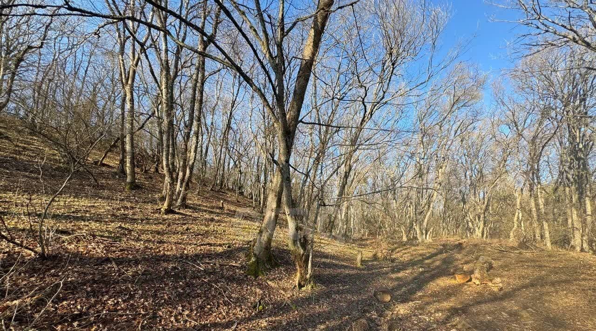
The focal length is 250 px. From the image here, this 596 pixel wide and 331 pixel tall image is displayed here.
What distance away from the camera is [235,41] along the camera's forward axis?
25.4 ft

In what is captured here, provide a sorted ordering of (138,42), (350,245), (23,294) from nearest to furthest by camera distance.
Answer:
(23,294), (138,42), (350,245)

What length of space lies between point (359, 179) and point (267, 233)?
10699 millimetres

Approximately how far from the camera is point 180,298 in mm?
3570

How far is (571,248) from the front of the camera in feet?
39.5

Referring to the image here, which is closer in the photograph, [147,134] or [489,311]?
[489,311]

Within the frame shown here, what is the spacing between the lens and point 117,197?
730cm

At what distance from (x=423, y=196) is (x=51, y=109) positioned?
55.8 feet

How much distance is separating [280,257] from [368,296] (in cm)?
225

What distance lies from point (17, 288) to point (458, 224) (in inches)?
1351

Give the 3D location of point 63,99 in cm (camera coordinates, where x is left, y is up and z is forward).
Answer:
(474, 133, 498)

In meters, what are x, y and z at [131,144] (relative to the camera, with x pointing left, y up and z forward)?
(5.58, 0.71, 8.28)

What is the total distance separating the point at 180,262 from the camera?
4.35 meters

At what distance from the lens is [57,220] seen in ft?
14.8

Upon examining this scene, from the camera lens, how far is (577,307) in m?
5.52

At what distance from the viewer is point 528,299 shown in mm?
6102

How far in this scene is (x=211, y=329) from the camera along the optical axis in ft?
10.7

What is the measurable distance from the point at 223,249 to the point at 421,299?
498 centimetres

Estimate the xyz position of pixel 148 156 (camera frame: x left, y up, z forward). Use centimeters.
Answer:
(900, 52, 1491)

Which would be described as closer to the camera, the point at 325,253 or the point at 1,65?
the point at 1,65

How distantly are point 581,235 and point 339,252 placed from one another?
12013 mm

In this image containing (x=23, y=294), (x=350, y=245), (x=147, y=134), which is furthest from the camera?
(x=147, y=134)

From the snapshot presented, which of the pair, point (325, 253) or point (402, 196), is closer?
point (325, 253)
